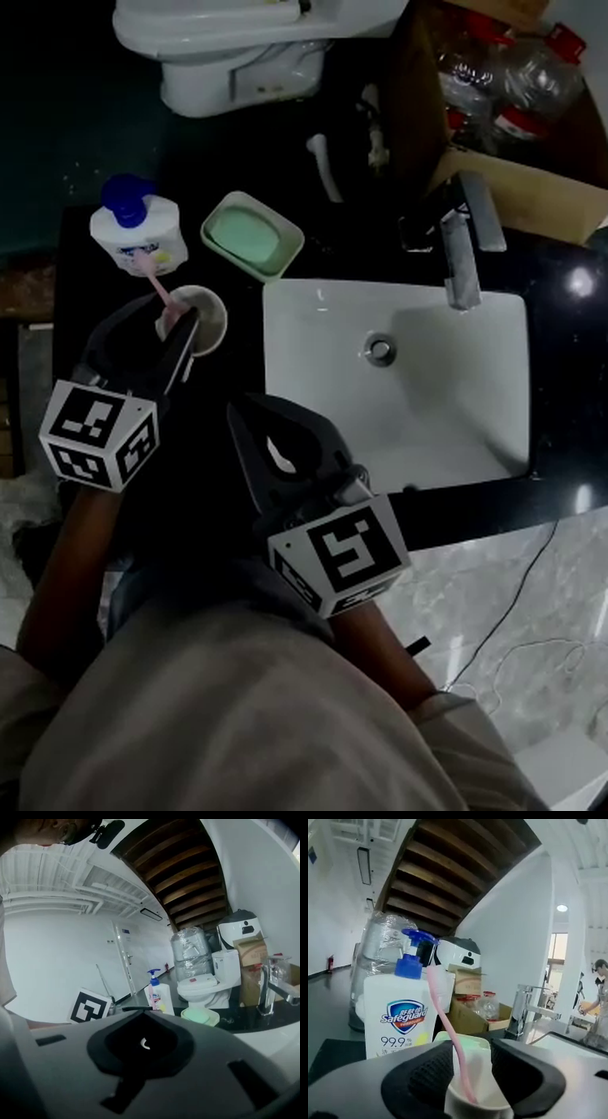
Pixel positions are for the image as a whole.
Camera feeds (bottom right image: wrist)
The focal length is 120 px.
Comparing how far the surface at (365, 936) and the surface at (456, 928) are from the camera, the nearer is the surface at (365, 936).
Looking through the camera, the surface at (386, 937) is about 40.0 inches away.
Relative to the camera, the surface at (523, 947) sits at a depth of 44.6 inches.
Judging by eye, the surface at (374, 1040) is 4.2 inches from the camera.
